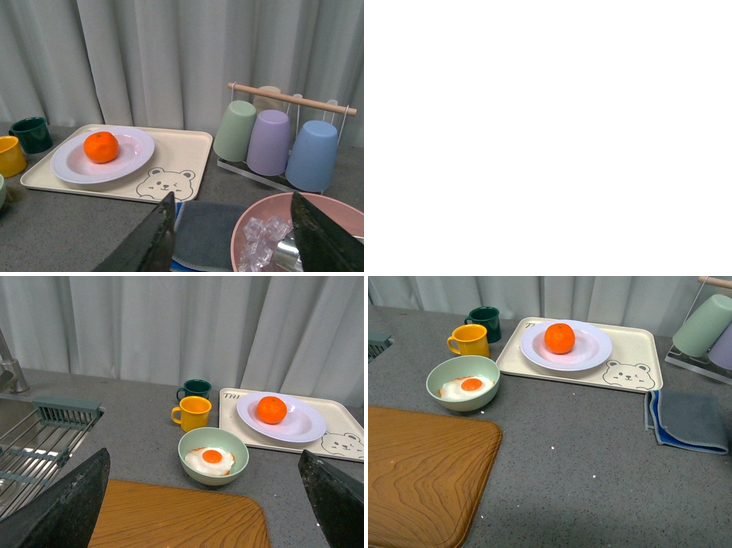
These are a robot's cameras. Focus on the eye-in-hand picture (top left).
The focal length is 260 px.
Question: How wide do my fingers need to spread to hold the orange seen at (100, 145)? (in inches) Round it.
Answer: 3 inches

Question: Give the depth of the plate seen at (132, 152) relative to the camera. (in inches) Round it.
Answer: 25 inches

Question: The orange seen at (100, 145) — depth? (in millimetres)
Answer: 573 millimetres

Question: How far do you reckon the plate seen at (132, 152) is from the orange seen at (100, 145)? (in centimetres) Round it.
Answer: 9 centimetres

